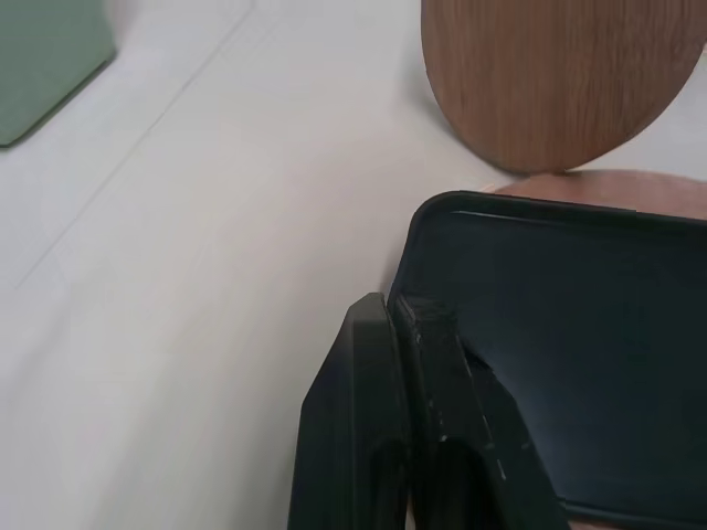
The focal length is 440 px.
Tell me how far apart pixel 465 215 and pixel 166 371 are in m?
0.107

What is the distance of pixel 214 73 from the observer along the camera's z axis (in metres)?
0.222

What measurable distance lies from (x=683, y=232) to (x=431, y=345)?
11.9cm

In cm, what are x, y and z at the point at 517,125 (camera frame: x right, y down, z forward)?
(5.9, -5.1, 15.6)

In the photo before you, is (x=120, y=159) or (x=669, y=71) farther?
(x=120, y=159)

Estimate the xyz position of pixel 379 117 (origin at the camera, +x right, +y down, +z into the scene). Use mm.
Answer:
(11, -66, 192)

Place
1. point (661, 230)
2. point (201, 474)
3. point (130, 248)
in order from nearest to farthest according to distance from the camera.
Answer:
point (201, 474), point (661, 230), point (130, 248)

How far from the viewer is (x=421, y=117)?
0.190m

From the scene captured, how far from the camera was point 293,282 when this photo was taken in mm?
148

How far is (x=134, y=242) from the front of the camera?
164 mm

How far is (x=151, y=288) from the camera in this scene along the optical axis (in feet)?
0.497

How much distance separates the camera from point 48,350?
0.140 meters

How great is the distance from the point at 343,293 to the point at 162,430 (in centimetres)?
6.7

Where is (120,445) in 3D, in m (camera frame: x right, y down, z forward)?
(-0.065, 0.050, 0.121)

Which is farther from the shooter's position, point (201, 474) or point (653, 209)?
point (653, 209)

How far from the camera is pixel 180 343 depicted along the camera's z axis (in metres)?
0.138

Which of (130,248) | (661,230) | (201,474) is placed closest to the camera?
(201,474)

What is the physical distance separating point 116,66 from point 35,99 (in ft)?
0.151

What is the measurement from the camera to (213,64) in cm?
22.6

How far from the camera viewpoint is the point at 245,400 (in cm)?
12.6

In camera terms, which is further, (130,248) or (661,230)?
(130,248)

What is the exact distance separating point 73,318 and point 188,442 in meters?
0.064
